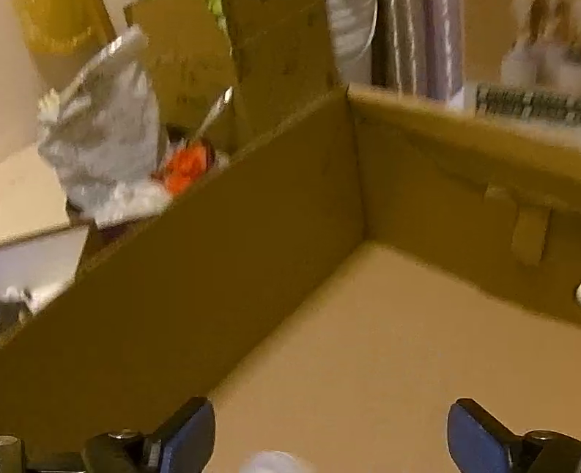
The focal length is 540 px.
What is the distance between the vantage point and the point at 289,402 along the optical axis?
0.318m

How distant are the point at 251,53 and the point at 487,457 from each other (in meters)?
1.043

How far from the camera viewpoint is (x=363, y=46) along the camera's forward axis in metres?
1.410

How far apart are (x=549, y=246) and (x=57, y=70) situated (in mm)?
1516

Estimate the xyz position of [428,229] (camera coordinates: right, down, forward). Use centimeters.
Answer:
(9.2, -0.5, 35.8)

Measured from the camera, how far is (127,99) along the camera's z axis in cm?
99.4

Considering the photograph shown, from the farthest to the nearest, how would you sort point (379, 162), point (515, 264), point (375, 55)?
point (375, 55) > point (379, 162) > point (515, 264)

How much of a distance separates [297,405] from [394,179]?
0.157 meters

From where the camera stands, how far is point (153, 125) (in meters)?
1.038

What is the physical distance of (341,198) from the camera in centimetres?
37.1

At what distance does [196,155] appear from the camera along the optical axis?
1022mm

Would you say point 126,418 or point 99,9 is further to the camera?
point 99,9

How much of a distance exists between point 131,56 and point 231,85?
0.205 meters

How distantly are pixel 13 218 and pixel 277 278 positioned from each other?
3.338 feet

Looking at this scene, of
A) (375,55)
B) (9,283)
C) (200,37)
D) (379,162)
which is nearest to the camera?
(379,162)

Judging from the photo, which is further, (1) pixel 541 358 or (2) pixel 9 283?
(2) pixel 9 283

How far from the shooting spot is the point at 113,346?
265 millimetres

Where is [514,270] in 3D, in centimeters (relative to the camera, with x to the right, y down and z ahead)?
(14.0, 2.0, 32.3)

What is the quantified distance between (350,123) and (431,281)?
0.121 m

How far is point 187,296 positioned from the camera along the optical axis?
11.54 inches

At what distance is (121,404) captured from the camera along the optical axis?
0.915ft

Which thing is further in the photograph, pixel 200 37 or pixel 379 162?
pixel 200 37

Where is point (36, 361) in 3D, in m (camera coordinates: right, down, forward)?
(-0.119, 0.056, 0.231)
